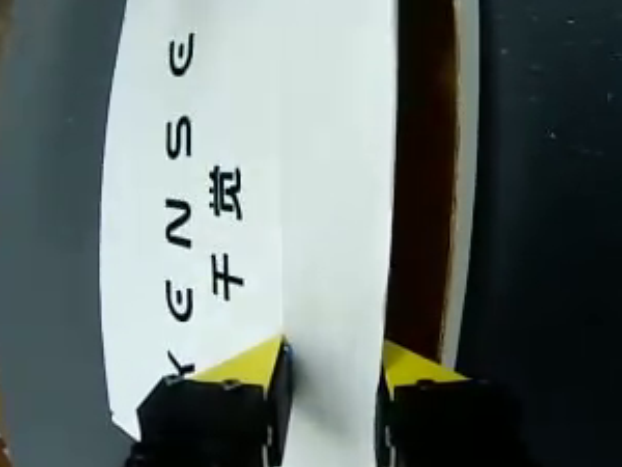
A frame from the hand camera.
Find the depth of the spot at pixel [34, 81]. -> Around 314 millimeters.
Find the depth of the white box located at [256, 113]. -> Around 108 millimeters.
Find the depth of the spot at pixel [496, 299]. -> Around 120 millimeters.
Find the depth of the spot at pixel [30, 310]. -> Around 330 millimeters.
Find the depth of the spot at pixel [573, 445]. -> Around 106 millimeters.
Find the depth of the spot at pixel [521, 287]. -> Around 116 millimeters.
